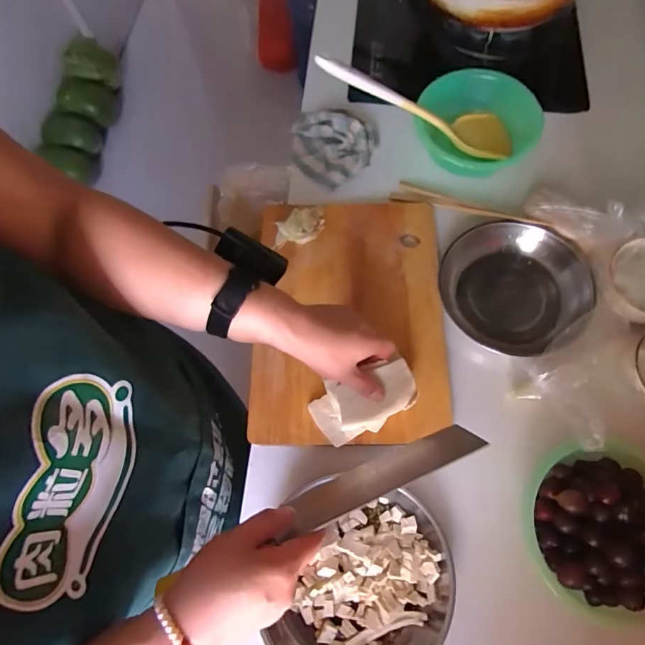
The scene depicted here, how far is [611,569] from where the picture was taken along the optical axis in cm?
37.2

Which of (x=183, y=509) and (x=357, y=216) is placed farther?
(x=357, y=216)

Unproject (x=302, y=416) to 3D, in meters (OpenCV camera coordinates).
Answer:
(-0.022, 0.120, 0.510)

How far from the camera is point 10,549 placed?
25.5cm

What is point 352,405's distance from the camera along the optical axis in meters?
0.458

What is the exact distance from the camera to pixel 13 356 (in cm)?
25.4

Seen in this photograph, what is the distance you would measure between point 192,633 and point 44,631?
0.088 metres

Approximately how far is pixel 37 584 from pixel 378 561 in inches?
12.40

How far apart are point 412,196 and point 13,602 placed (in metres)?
0.626

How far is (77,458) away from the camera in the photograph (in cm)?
29.3

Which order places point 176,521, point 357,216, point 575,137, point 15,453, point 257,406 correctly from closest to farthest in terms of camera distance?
point 15,453 → point 176,521 → point 257,406 → point 357,216 → point 575,137

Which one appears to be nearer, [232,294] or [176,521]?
[232,294]

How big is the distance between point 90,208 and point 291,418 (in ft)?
1.006

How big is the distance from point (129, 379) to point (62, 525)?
0.111m

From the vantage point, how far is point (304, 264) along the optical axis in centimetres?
58.4

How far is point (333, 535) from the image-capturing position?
45.2 cm

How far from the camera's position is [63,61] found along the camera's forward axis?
1.947m

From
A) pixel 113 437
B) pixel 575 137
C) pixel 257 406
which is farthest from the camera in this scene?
pixel 575 137

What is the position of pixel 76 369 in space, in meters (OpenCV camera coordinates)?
(-0.169, 0.034, 0.296)

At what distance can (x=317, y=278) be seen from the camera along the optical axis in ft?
1.871

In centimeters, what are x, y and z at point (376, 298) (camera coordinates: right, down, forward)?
(7.5, -3.0, 53.6)

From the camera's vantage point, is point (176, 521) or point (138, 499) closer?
point (138, 499)

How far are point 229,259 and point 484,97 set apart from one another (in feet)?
1.751
